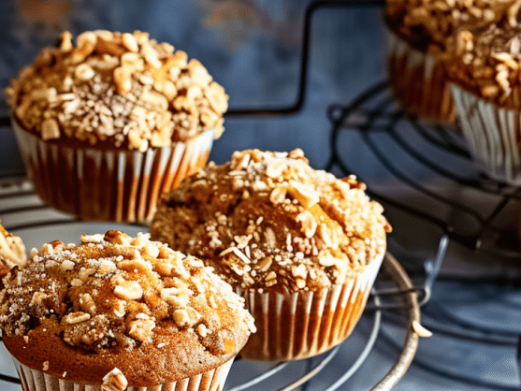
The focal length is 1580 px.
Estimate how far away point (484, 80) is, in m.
0.631
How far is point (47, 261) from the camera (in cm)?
49.3
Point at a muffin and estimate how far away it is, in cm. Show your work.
Location: (120, 343)
Edge pixels: (5, 292), (219, 389)
Size in the image = sqrt((219 - 5)^2 + (389 - 292)^2) = 235 px
Actual size ≈ 7.1 cm
Distance = focal length * actual size / size in the image = 1580 * 7.1 / 235 = 47.7 cm
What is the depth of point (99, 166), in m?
0.586
